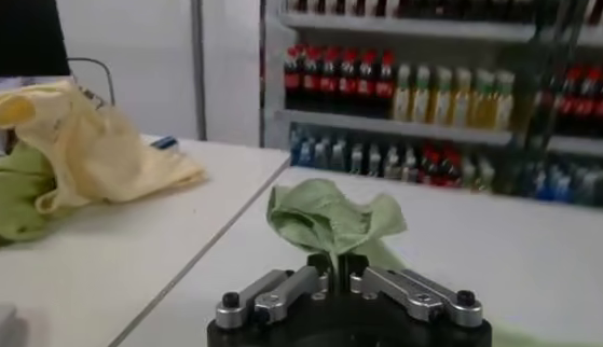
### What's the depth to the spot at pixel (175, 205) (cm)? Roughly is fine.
49 cm

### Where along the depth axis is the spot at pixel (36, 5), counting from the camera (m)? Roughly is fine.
0.88 m

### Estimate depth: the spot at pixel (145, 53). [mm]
2118 mm

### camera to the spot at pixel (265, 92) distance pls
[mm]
1341 mm

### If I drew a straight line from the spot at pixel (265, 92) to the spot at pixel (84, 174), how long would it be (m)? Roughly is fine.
0.94 m

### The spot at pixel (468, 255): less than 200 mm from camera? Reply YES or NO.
NO

